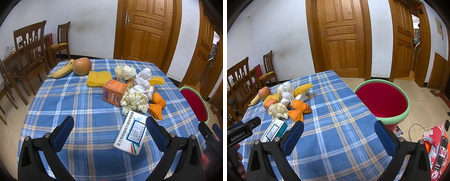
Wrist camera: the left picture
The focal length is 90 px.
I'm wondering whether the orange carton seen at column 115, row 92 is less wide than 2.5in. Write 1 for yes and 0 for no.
1
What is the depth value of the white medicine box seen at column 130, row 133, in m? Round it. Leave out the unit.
0.14
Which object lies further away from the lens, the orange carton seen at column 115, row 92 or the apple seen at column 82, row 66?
apple
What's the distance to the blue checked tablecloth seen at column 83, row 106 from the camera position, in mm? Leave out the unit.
205
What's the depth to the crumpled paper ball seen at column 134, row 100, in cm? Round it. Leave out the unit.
18
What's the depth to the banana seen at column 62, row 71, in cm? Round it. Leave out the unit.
28
